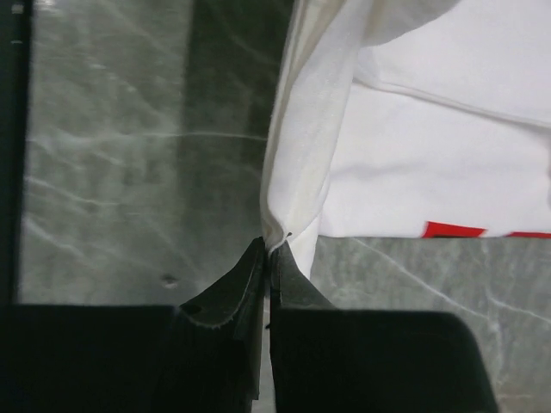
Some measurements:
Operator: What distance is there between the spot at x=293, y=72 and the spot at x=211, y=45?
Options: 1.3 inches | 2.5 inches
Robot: 2.5 inches
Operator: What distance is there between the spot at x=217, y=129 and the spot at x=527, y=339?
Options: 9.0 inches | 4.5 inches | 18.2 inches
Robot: 18.2 inches
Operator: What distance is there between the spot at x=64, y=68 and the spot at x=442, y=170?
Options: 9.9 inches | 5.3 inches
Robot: 9.9 inches
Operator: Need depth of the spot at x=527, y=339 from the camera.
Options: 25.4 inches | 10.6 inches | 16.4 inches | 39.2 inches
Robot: 16.4 inches
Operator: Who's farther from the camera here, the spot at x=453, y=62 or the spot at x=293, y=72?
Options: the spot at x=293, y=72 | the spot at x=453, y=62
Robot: the spot at x=453, y=62
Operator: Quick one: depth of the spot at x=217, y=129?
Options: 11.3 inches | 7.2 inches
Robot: 7.2 inches
